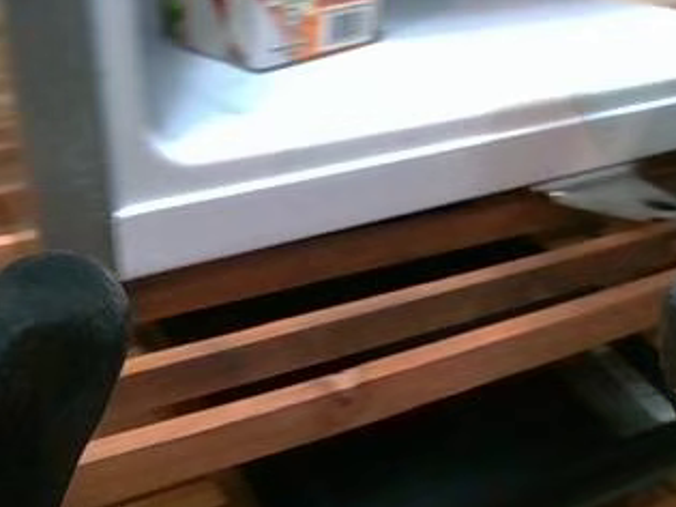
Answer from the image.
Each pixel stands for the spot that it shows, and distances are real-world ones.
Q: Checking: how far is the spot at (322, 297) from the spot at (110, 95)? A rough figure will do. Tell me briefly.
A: 0.11 m or so.
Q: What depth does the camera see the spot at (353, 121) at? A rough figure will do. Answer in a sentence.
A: It's about 0.30 m away.
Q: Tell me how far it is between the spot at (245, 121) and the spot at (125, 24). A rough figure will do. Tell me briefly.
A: Somewhere around 0.07 m.
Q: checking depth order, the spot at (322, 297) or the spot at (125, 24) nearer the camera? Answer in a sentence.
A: The spot at (125, 24) is closer.
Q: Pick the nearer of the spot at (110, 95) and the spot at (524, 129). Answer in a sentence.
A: The closer one is the spot at (110, 95).
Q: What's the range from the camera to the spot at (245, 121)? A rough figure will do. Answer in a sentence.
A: I'd estimate 0.30 m.
